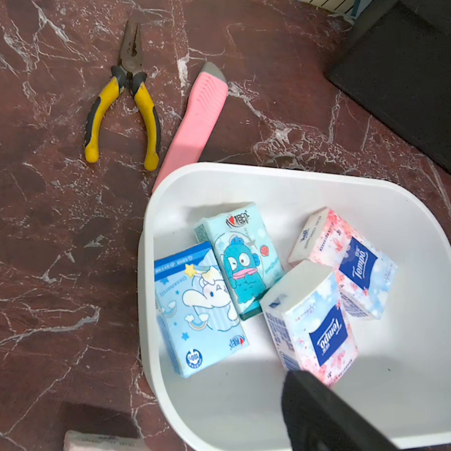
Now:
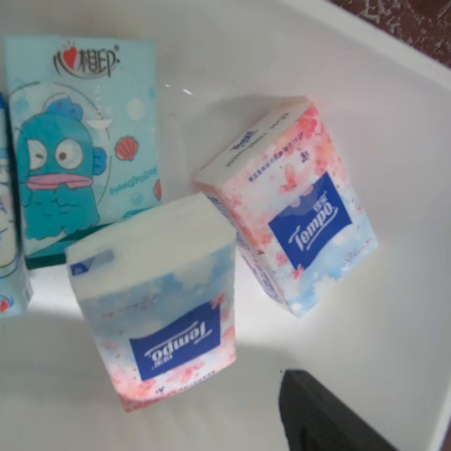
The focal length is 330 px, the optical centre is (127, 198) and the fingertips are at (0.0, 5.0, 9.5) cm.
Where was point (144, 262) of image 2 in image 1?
[303, 289]
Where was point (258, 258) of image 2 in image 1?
[342, 290]
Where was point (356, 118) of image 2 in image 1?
[352, 209]
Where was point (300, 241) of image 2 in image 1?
[358, 274]
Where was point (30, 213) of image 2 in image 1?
[237, 291]
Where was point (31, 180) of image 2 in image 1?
[234, 275]
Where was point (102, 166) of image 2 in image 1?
[258, 261]
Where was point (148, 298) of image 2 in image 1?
[311, 306]
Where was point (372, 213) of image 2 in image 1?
[385, 250]
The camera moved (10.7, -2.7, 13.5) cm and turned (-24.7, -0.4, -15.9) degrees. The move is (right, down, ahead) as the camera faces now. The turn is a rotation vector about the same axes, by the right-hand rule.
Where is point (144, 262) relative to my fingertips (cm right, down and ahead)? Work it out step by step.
In image 1: (303, 289)
Lens distortion: small
With the camera's turn undone = (303, 289) rotated by (24.7, 0.4, 15.9) degrees = (286, 189)
Shift in x = 286 - 144 = 142 px
Pixels from centre = 286 - 127 = 159 px
Depth = (focal length × move right - pixels from centre × move ahead) / shift = (330 × 10.7 - 159 × 13.5) / 142 = (3531 - 2146.5) / 142 = 1384.5 / 142 = 9.8 cm
Right of the camera = (x - centre x) × depth / focal length = (144 - 127) × 9.8 / 330 = 0.5 cm
Down from the camera = (y - centre y) × depth / focal length = (262 - 198) × 9.8 / 330 = 1.9 cm
From the fingertips = (right, down, depth) - fingertips = (0.5, 1.9, 9.8) - (0.0, 5.0, 9.5) = (0.5, -3.1, 0.3) cm
Would the fingertips close on that exact spot? no
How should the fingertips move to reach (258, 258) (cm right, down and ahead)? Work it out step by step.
In image 1: (342, 290)
Lens distortion: small
With the camera's turn undone = (342, 290) rotated by (24.7, 0.4, 15.9) degrees = (320, 200)
Shift in x = 320 - 258 = 62 px
Pixels from centre = 320 - 127 = 193 px
Depth = (focal length × move right - pixels from centre × move ahead) / shift = (330 × 10.7 - 193 × 13.5) / 62 = (3531 - 2605.5) / 62 = 925.5 / 62 = 14.9 cm
Right of the camera ≈ 5.9 cm
Down from the camera ≈ 2.5 cm
From the fingertips = (right, down, depth) - fingertips = (5.9, 2.5, 14.9) - (0.0, 5.0, 9.5) = (5.9, -2.5, 5.4) cm
Would the fingertips close on that exact spot? no
